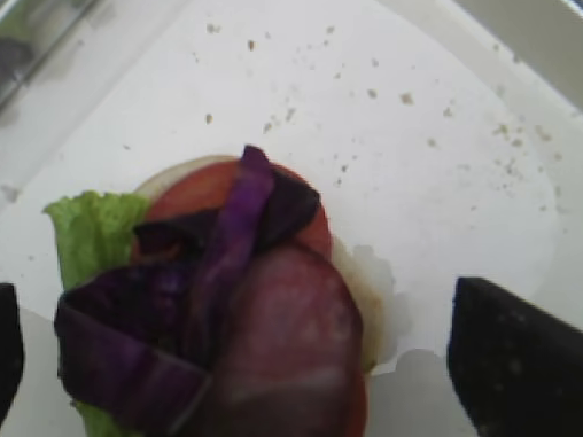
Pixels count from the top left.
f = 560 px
Question: what correction lines the end effector up with the pinkish meat patty at (284, 372)? horizontal and vertical
Answer: 1.2 centimetres right, then 2.4 centimetres down.

Question: How far up or down in the gripper frame must the TCP shift to be aligned with the tomato slice at (306, 234)?
Answer: 0.3 centimetres up.

Question: Lateral offset, tool tip to the cabbage at (176, 309)?
Answer: 1.5 centimetres left.

Question: Align with the tomato slice at (306, 234): left or right?
Answer: Right.

Question: How far ahead of the fingertips is the tomato slice at (306, 234), measured along the gripper's pointing direction?
Answer: Approx. 3.6 centimetres.

